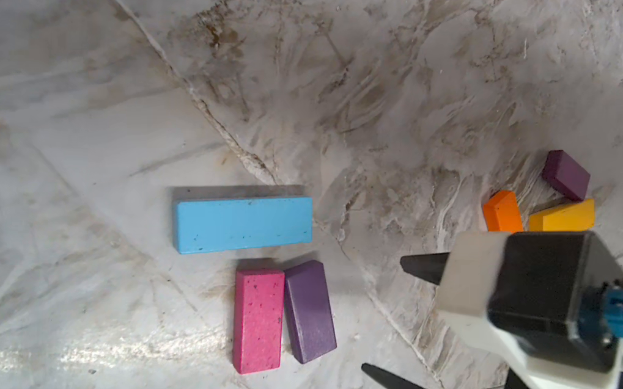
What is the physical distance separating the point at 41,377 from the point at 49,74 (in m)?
0.147

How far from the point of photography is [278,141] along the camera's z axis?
27.2cm

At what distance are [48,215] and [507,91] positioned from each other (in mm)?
369

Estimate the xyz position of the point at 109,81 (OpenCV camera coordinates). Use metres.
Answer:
(-0.107, -0.055, 0.222)

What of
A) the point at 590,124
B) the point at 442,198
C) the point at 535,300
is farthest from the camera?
the point at 590,124

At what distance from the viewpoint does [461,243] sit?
0.457 ft

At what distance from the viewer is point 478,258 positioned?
132 millimetres

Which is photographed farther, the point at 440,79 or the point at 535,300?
the point at 440,79

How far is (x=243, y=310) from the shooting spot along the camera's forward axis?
251mm

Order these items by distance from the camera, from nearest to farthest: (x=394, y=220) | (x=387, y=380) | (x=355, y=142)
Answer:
(x=387, y=380) → (x=355, y=142) → (x=394, y=220)

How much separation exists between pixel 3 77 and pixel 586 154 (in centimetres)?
51.1

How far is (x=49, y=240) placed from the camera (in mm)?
213

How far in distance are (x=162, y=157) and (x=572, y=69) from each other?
1.353 ft

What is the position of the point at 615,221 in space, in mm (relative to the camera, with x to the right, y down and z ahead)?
(368, 32, 492)

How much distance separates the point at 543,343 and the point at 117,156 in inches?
8.37

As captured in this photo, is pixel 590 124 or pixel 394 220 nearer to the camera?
pixel 394 220

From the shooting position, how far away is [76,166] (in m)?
0.217

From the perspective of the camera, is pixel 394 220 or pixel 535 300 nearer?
pixel 535 300

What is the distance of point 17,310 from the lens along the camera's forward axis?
0.682ft

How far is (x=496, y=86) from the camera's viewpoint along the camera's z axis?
14.58 inches

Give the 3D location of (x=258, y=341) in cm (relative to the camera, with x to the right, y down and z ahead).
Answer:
(-3.3, 8.8, 25.7)

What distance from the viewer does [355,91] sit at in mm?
298

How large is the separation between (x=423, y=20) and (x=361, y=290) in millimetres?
202
